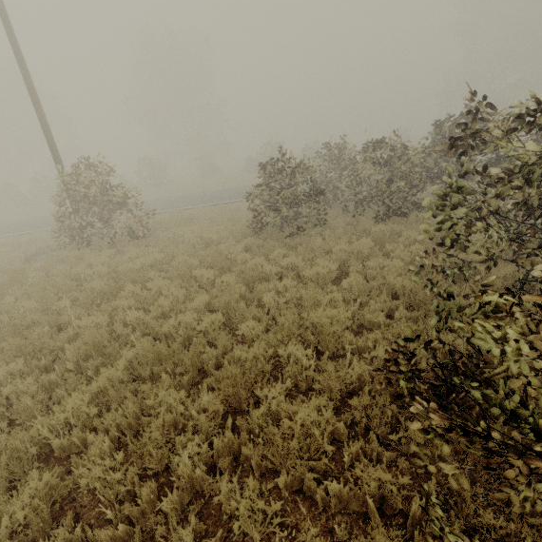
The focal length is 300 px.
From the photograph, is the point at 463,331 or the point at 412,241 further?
the point at 412,241

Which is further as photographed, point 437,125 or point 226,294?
point 437,125

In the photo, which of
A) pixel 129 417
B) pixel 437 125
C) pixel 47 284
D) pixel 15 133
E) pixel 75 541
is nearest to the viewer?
pixel 75 541

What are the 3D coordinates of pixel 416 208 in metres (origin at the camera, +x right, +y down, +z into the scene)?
(5.46, -2.35, 11.48)

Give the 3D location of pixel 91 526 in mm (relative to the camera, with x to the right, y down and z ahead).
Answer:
(-1895, 2692, 3201)

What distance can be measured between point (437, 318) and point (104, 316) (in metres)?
6.47

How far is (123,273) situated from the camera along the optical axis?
893 centimetres

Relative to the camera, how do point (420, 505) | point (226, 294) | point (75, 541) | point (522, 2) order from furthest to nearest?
point (522, 2), point (226, 294), point (75, 541), point (420, 505)

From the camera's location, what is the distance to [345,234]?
32.2 ft

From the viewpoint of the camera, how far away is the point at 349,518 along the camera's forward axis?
9.99 ft

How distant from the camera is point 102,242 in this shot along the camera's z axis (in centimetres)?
1302

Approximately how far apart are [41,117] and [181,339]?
33.3ft

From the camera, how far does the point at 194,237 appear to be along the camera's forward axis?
40.4ft

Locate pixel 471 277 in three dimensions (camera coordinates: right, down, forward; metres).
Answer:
(4.27, 0.12, 6.58)

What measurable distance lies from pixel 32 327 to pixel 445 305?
26.6 ft

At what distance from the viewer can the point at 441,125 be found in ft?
33.9

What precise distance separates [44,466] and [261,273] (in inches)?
221

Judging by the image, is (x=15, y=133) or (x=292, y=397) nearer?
(x=292, y=397)

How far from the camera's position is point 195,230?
12841 mm

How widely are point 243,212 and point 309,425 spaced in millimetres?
13187

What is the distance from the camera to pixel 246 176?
3116 centimetres

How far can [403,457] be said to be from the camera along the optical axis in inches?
135
